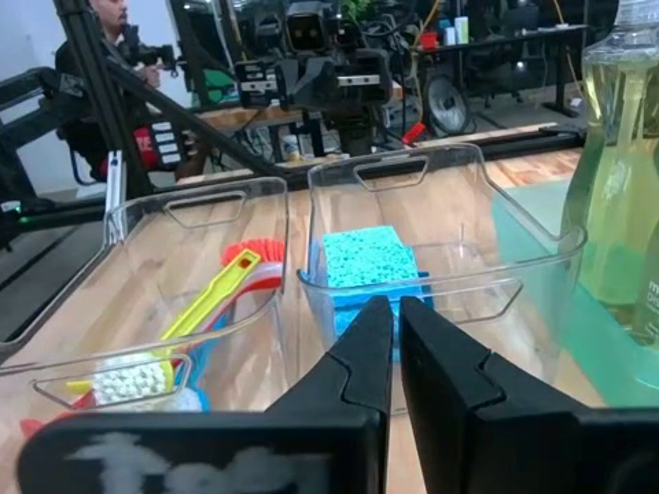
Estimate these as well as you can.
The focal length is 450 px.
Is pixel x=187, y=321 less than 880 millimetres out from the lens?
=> yes
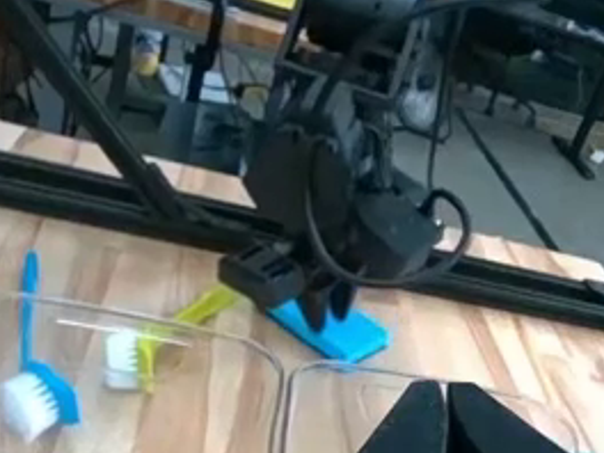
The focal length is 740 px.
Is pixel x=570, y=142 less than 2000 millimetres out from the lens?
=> no
